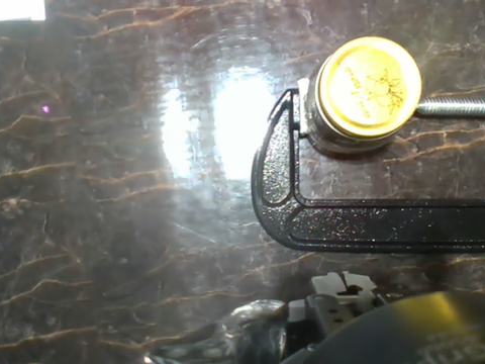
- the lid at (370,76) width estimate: 7 centimetres
